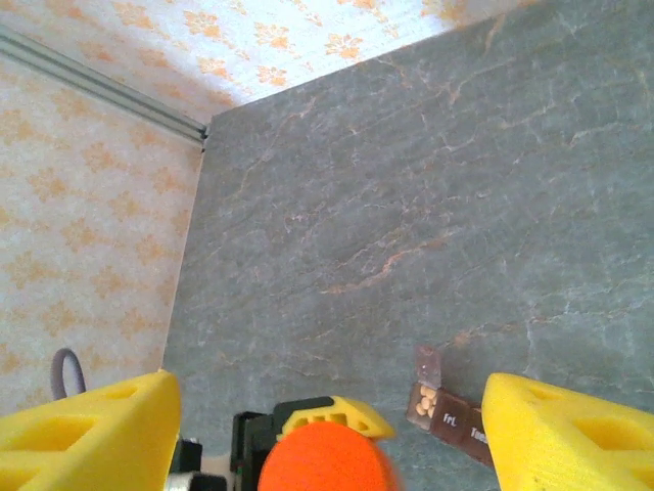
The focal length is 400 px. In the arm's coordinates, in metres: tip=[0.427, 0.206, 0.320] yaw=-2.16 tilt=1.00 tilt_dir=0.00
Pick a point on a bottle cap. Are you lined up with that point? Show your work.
Bottle cap: at (327, 462)
Going straight down, the gripper lands at: (583, 379)
Error right in the image: about -0.048 m
Error up in the image: about -0.029 m
Image right, in the arm's axes = (cos(yaw), sin(yaw)) = (cos(-2.16), sin(-2.16)) = (-0.556, -0.831)
Image up, in the arm's axes = (-sin(yaw), cos(yaw)) = (0.831, -0.556)
Move = error right * image right + error up * image up = -0.048 * (-0.556, -0.831) + (-0.029) * (0.831, -0.556) = (0.003, 0.056) m
Goal = tip + move = (0.427, 0.206) + (0.003, 0.056) = (0.430, 0.262) m
Length of the move = sqrt(0.003^2 + 0.056^2) = 0.056 m
Lined up (within 0.02 m)? 0.056 >= 0.02, so no
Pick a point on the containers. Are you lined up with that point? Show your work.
Containers: at (456, 417)
Going straight down, the gripper lands at: (583, 379)
Error right in the image: about -0.097 m
Error up in the image: about -0.031 m
Image right, in the arm's axes = (cos(yaw), sin(yaw)) = (cos(-2.16), sin(-2.16)) = (-0.556, -0.831)
Image up, in the arm's axes = (-sin(yaw), cos(yaw)) = (0.831, -0.556)
Move = error right * image right + error up * image up = -0.097 * (-0.556, -0.831) + (-0.031) * (0.831, -0.556) = (0.028, 0.098) m
Goal = tip + move = (0.427, 0.206) + (0.028, 0.098) = (0.455, 0.304) m
Length of the move = sqrt(0.028^2 + 0.098^2) = 0.102 m
Lined up (within 0.02 m)? 0.102 >= 0.02, so no
